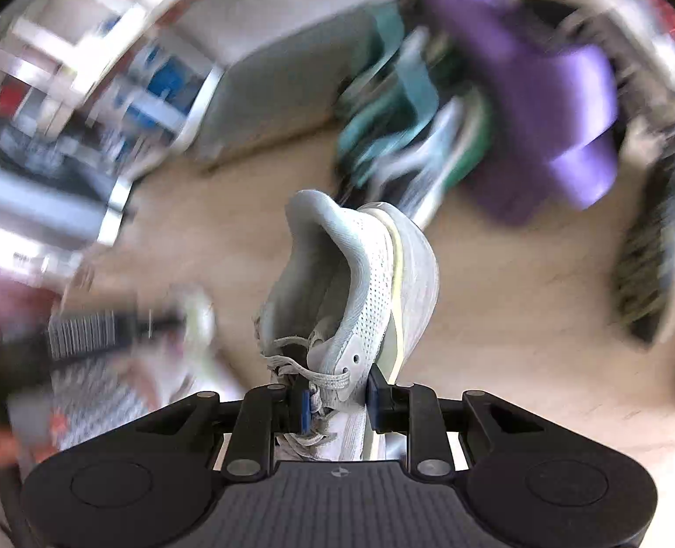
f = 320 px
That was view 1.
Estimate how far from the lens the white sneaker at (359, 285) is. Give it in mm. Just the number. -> 109
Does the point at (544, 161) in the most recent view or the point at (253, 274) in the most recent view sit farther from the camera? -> point at (253, 274) in the most recent view
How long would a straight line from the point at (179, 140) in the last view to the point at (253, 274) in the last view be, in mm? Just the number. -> 329
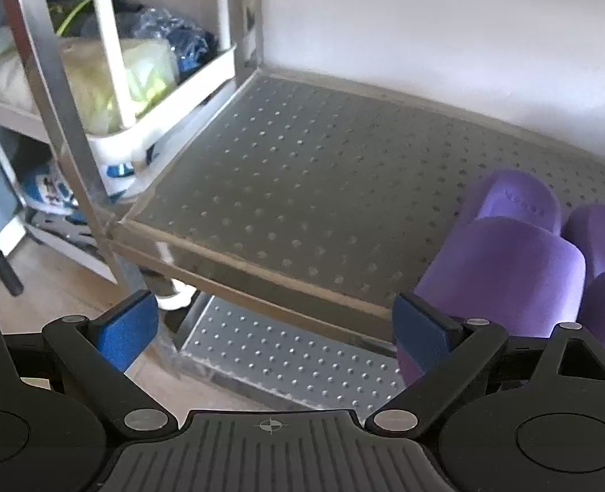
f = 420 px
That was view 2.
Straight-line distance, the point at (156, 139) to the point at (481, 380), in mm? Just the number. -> 397
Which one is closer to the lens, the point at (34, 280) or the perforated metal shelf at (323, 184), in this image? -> perforated metal shelf at (323, 184)
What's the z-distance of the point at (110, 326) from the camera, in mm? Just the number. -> 101
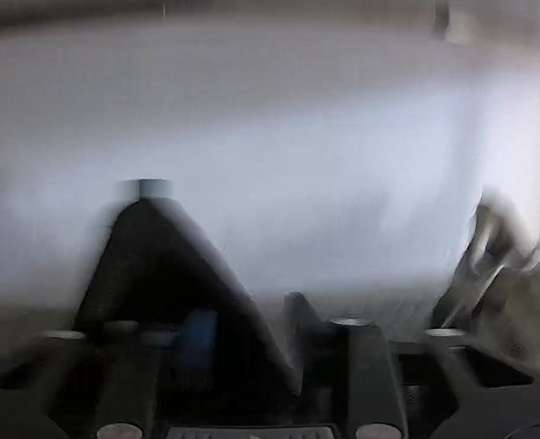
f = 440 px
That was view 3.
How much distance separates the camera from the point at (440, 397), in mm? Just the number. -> 67
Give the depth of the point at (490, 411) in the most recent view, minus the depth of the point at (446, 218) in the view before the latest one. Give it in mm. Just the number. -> -322
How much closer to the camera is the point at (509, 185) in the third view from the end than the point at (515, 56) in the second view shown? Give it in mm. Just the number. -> 129
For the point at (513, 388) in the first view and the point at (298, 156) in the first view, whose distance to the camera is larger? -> point at (298, 156) in the first view
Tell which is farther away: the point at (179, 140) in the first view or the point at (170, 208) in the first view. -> point at (170, 208) in the first view
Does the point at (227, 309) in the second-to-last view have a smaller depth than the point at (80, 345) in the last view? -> No.
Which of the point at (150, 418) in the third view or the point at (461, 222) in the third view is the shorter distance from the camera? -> point at (150, 418) in the third view
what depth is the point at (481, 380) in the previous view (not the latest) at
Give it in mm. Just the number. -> 81
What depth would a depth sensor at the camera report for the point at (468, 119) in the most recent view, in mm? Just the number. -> 358
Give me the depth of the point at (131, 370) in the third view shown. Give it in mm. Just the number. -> 71
